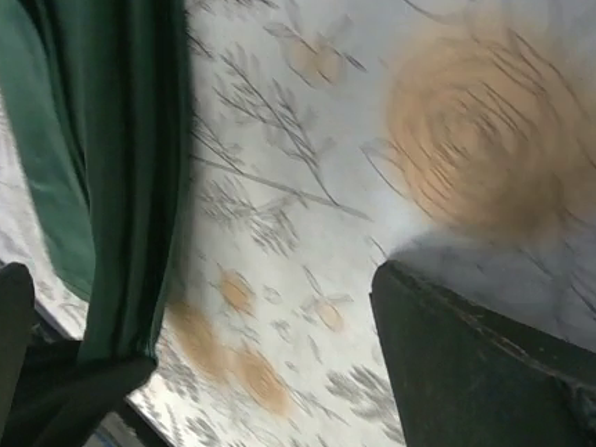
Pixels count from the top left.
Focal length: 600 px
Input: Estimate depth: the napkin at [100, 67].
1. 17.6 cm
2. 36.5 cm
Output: 1. 17.6 cm
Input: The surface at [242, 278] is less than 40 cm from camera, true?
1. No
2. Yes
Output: 2. Yes
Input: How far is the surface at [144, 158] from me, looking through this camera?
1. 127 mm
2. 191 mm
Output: 2. 191 mm
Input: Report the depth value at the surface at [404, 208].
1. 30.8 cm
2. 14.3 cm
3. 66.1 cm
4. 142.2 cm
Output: 2. 14.3 cm
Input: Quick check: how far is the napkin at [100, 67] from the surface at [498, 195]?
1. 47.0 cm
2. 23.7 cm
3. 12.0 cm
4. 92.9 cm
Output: 3. 12.0 cm
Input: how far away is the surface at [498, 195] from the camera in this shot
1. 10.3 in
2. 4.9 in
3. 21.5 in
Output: 2. 4.9 in
